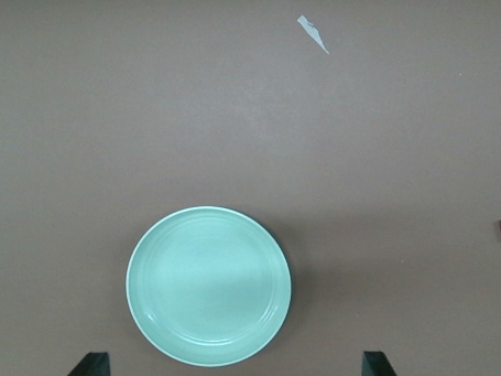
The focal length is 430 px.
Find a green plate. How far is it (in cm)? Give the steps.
Position in the image: (208, 275)
Endpoints: (127, 286), (290, 286)
Span in pixels = 290 − 127 = 163 px
Actual span ≈ 19.6 cm
Distance from the camera = focal length × actual span / span in pixels = 430 × 19.6 / 163 = 51.7 cm
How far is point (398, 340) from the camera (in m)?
0.540
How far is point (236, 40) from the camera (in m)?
0.509
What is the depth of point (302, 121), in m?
0.518
